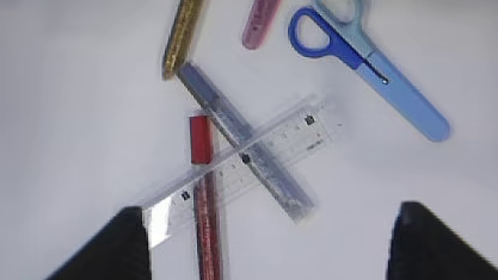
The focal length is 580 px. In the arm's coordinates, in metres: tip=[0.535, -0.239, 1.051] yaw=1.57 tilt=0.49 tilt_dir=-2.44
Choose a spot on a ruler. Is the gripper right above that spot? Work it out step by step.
Ruler: pixel (246, 162)
Going straight down, the gripper lands at: (390, 114)
Offset right in the picture ≈ -0.091 m
Offset up in the picture ≈ -0.033 m
Picture right, in the arm's axes = (cos(yaw), sin(yaw)) = (cos(1.57), sin(1.57)) = (0.001, 1.000)
Picture up, in the arm's axes = (-sin(yaw), cos(yaw)) = (-1.000, 0.001)
Move = offset right × picture right + offset up × picture up = -0.091 × (0.001, 1.000) + (-0.033) × (-1.000, 0.001) = (0.033, -0.091) m
Target = tip + move = (0.535, -0.239) + (0.033, -0.091) = (0.568, -0.330) m
Length of the move = √(0.033² + (-0.091)²) = 0.097 m
Lined up (within 0.02 m)? 0.097 ≥ 0.02, so no
